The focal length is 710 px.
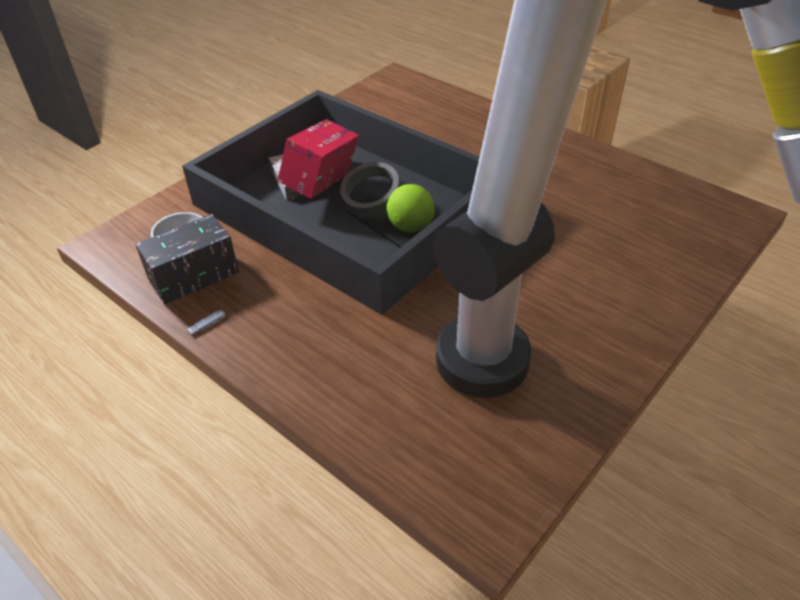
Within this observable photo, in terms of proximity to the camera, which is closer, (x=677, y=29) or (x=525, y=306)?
(x=525, y=306)

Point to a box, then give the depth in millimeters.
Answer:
(317, 158), 1025 millimeters

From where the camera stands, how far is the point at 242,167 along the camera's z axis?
117.0cm

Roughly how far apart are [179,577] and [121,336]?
0.794 m

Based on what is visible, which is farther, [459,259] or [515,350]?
[515,350]

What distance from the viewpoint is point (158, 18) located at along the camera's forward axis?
144.54 inches

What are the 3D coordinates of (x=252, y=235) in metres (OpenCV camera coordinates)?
(-0.222, -0.097, 1.064)

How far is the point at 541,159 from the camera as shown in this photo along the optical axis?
2.050ft

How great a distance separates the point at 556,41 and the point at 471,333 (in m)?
0.365

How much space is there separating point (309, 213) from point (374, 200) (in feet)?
0.343

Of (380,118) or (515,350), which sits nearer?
(515,350)

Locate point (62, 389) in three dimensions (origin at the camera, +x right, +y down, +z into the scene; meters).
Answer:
(-0.923, 0.245, 1.930)

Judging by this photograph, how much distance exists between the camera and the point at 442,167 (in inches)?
44.74

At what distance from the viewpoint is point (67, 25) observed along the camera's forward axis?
3.630 m

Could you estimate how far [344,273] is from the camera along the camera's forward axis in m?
0.954

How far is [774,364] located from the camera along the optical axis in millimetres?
1947

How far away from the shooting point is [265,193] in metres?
1.151

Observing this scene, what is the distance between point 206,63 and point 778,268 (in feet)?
8.405
